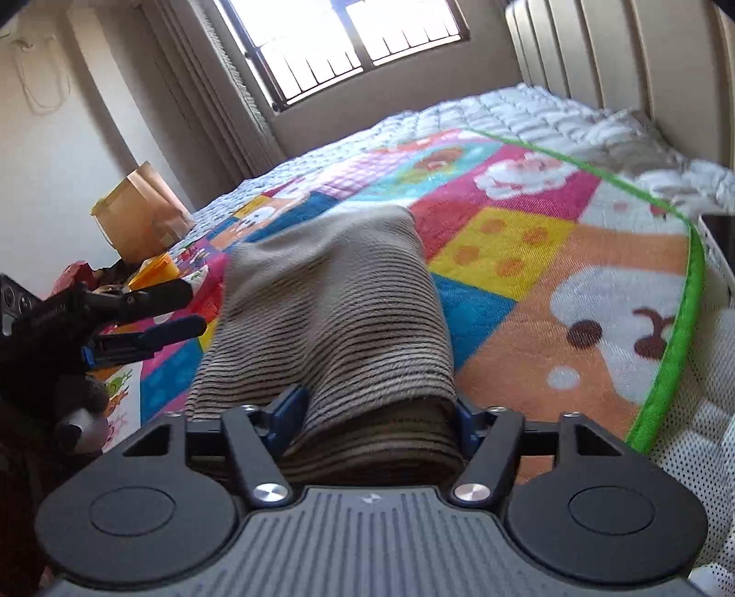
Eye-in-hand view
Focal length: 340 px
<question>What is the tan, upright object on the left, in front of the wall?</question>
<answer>A paper bag</answer>
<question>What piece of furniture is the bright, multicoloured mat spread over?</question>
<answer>A bed</answer>
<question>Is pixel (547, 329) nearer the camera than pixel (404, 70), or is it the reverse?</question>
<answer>pixel (547, 329)</answer>
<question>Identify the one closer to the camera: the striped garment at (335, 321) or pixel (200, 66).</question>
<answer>the striped garment at (335, 321)</answer>
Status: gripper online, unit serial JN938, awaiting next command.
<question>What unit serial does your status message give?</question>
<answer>The unit serial is JN938.</answer>
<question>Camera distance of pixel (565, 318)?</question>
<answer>17.9 cm</answer>
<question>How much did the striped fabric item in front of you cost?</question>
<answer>Can't tell from the photo</answer>
